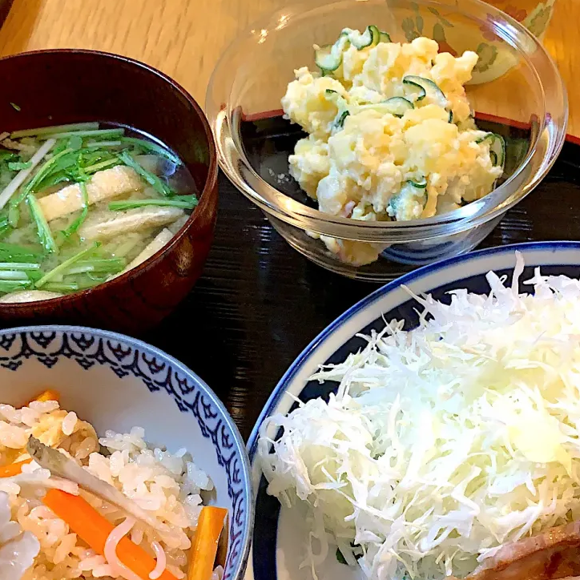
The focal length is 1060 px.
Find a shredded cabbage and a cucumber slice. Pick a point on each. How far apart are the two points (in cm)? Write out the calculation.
Shredded cabbage: pixel (479, 432), depth ~ 34.2 cm
Cucumber slice: pixel (355, 40), depth ~ 40.6 cm
Offset in the image plane ~ 15.1 cm
Depth offset = 40.6 - 34.2 = 6.4 cm
Total distance = sqrt(offset in the image plane**2 + depth offset**2) = sqrt(15.1**2 + 6.4**2) = 16.4 cm
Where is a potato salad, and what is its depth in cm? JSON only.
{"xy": [388, 130], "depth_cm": 37.4}
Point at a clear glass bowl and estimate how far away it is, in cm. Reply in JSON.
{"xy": [404, 14], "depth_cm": 44.6}
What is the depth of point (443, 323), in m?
0.37
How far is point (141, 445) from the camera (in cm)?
33.7
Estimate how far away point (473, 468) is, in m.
0.34
